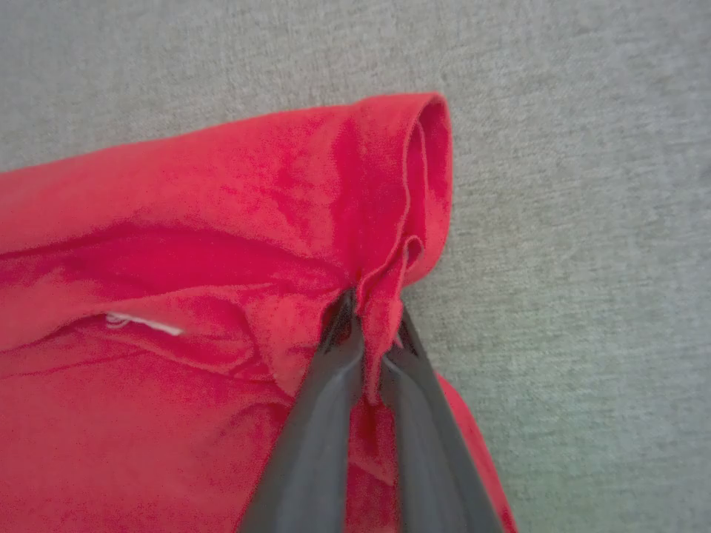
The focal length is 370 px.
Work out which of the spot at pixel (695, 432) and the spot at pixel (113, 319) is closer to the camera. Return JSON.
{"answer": "spot at pixel (695, 432)"}
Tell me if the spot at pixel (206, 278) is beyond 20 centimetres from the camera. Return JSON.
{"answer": false}
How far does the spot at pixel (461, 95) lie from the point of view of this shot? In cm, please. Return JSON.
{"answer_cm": 9.8}
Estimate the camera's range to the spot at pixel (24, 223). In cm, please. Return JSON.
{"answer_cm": 10.7}
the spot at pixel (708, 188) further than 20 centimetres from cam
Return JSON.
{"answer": false}
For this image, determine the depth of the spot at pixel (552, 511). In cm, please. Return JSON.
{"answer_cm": 9.0}
